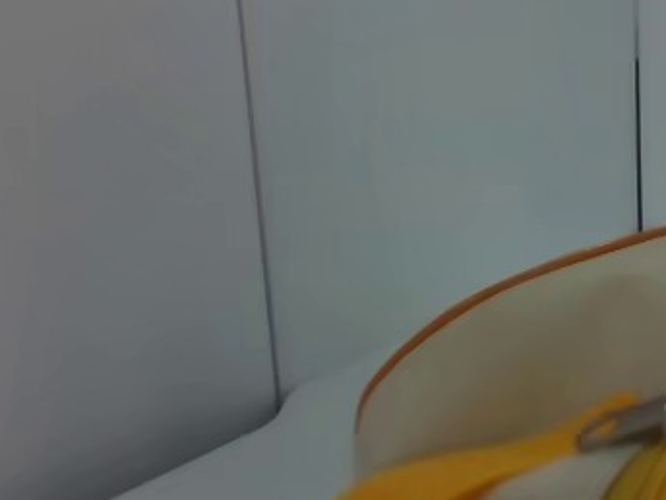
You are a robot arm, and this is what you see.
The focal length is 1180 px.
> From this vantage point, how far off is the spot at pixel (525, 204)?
The camera is 68.4 cm from the spot at pixel (525, 204).
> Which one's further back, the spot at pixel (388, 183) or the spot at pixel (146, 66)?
The spot at pixel (388, 183) is the more distant one.
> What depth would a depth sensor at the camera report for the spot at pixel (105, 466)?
That's 46.8 cm.
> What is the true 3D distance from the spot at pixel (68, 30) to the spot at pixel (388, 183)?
20.2 cm or so.
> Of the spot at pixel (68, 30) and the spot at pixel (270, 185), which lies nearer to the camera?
Closer: the spot at pixel (68, 30)
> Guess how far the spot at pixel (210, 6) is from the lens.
I'd estimate 49.0 cm.
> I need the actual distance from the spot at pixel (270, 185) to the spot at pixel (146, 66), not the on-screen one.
Close to 8.6 cm.
